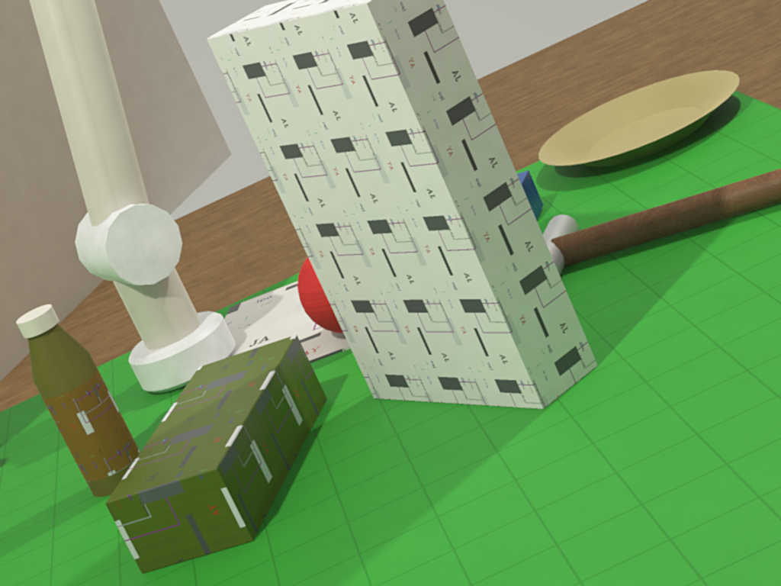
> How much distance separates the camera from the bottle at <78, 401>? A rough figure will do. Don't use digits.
One hundred forty-three centimetres
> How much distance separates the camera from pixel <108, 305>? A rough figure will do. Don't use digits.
Five hundred forty-seven centimetres
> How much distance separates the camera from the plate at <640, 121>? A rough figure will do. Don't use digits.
One hundred seventy-nine centimetres
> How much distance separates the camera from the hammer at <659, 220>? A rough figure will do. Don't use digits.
One hundred forty-five centimetres
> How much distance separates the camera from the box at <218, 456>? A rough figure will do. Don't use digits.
One hundred twenty-five centimetres
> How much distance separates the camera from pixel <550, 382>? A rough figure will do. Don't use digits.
One hundred twenty-five centimetres
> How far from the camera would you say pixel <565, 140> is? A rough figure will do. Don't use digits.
One hundred seventy-nine centimetres
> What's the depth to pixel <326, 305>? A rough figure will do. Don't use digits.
One hundred fifty-three centimetres
